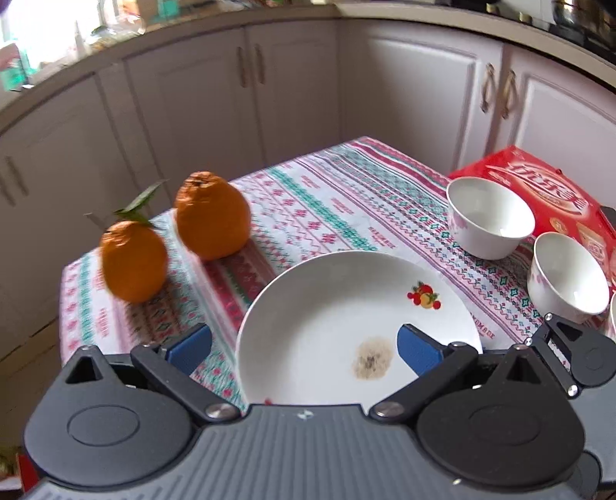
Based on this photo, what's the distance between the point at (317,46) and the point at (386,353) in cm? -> ~105.2 cm
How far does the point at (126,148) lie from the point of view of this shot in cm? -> The depth is 68.5 cm.
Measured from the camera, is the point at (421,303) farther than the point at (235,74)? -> no
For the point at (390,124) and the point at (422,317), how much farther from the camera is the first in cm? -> Around 69.7 cm, I think.
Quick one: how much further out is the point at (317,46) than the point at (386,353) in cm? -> The gap is 61.9 cm.
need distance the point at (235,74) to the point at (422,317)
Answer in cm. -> 88.6 cm
